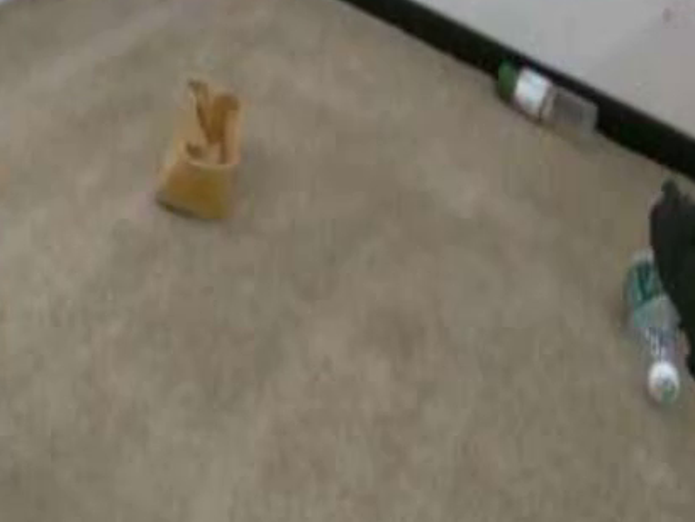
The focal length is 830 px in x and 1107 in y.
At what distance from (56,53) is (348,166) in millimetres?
476

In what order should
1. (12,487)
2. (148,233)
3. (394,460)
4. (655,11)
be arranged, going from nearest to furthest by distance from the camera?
(12,487) < (394,460) < (148,233) < (655,11)

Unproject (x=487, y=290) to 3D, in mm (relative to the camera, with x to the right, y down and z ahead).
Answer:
(174, 28, 1083)

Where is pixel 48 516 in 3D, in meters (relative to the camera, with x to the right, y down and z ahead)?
(-0.268, 0.172, 0.715)

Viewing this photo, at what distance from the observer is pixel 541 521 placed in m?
0.85

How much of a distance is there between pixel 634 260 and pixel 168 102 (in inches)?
27.19

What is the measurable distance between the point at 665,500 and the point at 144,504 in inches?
21.17

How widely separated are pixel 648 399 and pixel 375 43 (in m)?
0.72

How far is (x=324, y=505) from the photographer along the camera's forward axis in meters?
0.80

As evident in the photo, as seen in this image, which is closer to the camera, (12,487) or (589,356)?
(12,487)

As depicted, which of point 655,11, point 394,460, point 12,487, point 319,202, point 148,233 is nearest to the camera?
point 12,487

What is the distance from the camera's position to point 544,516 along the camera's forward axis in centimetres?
85.1

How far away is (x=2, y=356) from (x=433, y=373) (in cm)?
47.1

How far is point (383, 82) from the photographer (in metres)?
1.41

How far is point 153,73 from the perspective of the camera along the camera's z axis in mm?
1269

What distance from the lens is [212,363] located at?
2.913ft

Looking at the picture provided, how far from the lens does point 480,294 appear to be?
1.07 metres

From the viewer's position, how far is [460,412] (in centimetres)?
92.2

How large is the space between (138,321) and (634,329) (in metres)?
0.60

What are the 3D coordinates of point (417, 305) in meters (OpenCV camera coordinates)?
(0.083, 0.041, 1.031)

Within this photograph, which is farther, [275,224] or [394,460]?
[275,224]

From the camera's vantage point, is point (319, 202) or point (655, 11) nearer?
point (319, 202)

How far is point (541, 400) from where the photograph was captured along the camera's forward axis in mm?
964
